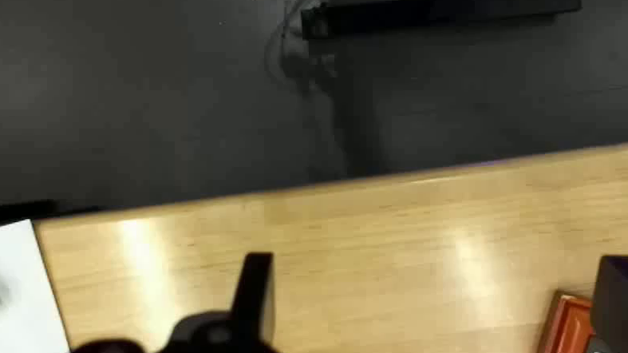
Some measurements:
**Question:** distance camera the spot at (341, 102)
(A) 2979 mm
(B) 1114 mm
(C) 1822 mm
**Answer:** (B) 1114 mm

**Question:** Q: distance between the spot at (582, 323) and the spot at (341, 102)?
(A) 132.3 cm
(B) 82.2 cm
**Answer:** (B) 82.2 cm

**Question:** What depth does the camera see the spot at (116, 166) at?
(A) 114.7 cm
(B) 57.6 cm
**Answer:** (A) 114.7 cm

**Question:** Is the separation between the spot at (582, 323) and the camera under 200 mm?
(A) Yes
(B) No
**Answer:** (B) No

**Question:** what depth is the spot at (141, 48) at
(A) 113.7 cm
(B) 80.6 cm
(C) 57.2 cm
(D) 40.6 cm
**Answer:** (A) 113.7 cm

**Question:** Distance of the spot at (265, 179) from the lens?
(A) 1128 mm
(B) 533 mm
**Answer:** (A) 1128 mm

